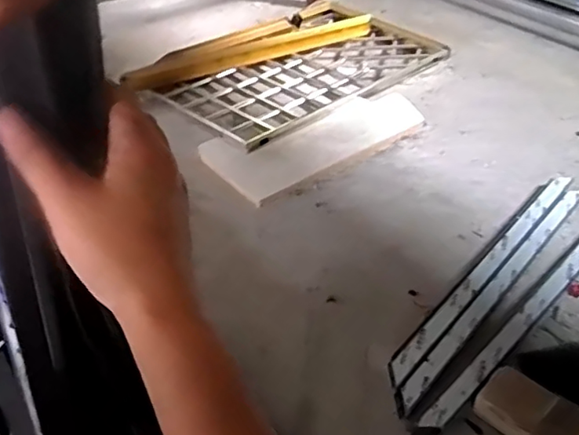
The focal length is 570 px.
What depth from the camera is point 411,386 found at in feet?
2.573

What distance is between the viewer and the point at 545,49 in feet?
5.483

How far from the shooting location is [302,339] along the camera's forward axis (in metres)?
0.846

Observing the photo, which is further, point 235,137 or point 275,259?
point 235,137

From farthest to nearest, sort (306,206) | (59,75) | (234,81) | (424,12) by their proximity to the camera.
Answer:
(424,12) → (234,81) → (306,206) → (59,75)

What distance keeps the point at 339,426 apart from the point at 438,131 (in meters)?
0.800

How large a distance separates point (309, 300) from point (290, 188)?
314 mm

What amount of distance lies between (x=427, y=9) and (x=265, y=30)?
2.031 ft

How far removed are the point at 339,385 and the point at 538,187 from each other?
0.639m

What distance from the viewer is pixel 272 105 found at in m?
1.379

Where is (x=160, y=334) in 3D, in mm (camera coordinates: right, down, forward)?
(-59, 53, 261)

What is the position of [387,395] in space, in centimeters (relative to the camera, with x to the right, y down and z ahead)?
(13.5, 24.6, 77.7)

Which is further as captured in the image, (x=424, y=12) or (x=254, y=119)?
(x=424, y=12)

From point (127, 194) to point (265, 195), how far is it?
33.82 inches

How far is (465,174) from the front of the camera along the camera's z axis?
3.924 feet

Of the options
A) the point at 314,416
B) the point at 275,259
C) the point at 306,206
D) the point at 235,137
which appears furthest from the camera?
the point at 235,137

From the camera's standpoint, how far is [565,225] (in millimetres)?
1066

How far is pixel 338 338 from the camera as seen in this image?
82.8 cm

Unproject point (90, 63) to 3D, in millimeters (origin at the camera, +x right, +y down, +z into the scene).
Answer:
(-94, -73, 280)

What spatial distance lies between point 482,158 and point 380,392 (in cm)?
66.7

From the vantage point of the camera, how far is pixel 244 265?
0.983 meters

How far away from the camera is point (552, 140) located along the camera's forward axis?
130.3 cm

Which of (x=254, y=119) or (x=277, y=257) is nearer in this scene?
(x=277, y=257)
